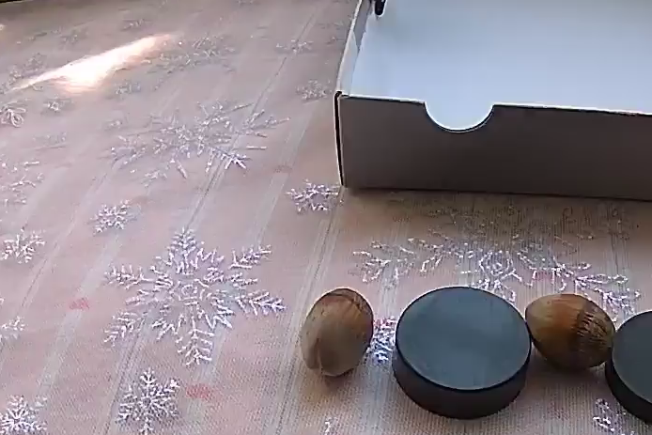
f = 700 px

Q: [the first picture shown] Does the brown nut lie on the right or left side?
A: right
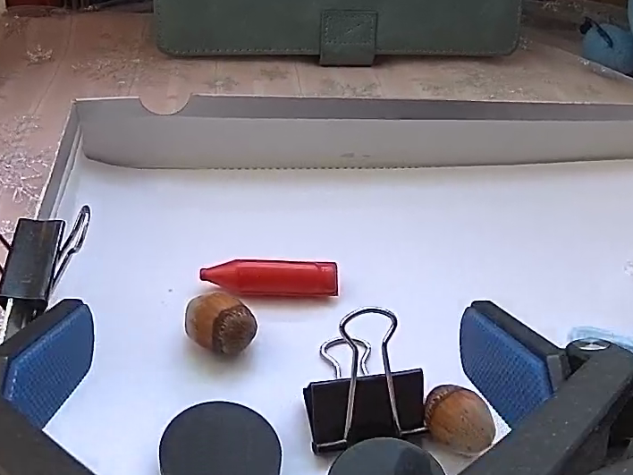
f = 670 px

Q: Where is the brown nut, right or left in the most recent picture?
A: left
